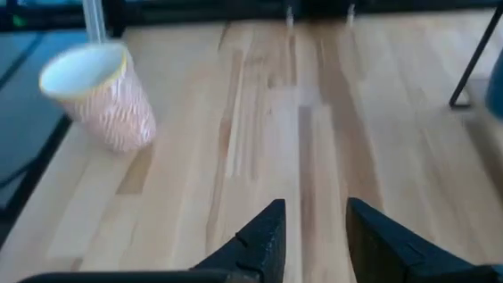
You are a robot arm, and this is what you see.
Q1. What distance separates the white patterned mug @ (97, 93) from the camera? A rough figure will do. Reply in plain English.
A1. The white patterned mug @ (97, 93) appears at a camera distance of 28 centimeters.

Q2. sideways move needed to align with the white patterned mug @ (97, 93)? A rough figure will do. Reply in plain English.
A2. The left/right displacement of the white patterned mug @ (97, 93) relative to the tool tip is 20 centimeters to the left.

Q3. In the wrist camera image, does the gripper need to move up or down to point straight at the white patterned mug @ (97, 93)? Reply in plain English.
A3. In the wrist camera image, pointing straight at the white patterned mug @ (97, 93) requires the gripper to move up.

